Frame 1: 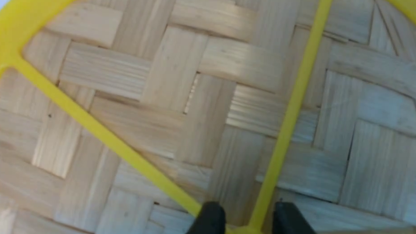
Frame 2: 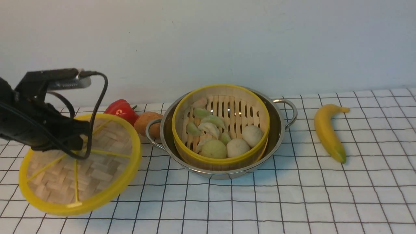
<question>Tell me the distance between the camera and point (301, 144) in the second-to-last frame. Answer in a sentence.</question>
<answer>Point (301, 144) in the second-to-last frame lies at roughly 0.126 m from the camera.</answer>
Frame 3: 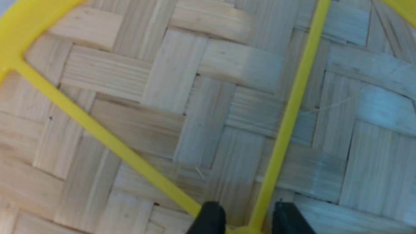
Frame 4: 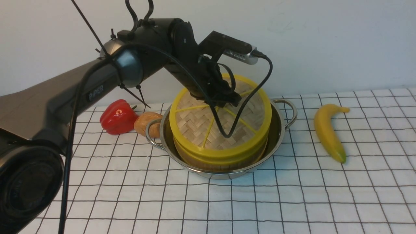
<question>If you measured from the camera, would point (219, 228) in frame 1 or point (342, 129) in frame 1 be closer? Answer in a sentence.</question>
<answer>Comparing how far point (219, 228) in frame 1 and point (342, 129) in frame 1 are from the camera, the nearer is point (219, 228) in frame 1.</answer>
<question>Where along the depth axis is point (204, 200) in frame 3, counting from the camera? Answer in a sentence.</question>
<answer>The distance between the lens and point (204, 200) in frame 3 is 0.119 m.</answer>
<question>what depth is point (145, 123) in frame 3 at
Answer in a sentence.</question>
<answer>The image puts point (145, 123) in frame 3 at a depth of 0.125 m.</answer>
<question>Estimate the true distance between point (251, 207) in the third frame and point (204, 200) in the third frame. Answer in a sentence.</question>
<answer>The direct distance between point (251, 207) in the third frame and point (204, 200) in the third frame works out to 0.014 m.</answer>
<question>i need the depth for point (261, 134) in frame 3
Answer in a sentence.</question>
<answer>The image puts point (261, 134) in frame 3 at a depth of 0.125 m.</answer>
